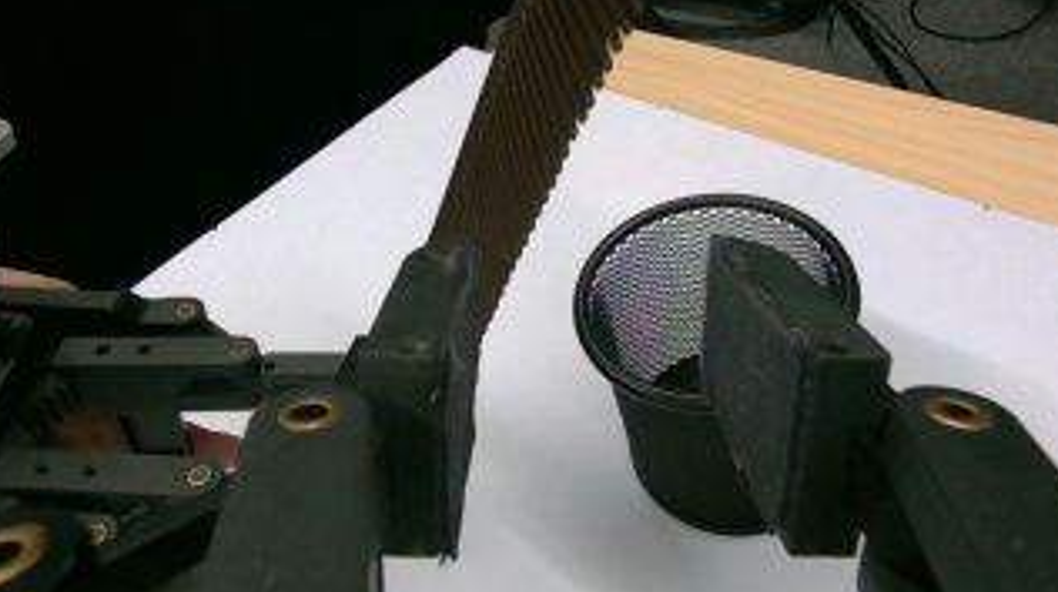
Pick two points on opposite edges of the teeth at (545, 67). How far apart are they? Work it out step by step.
True size ~ 2.0 cm
Edges: (501, 46), (594, 92)
Apparent size = sqrt((594 - 501)**2 + (92 - 46)**2) = 104 px
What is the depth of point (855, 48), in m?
1.518
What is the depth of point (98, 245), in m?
1.113
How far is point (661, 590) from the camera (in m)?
0.268
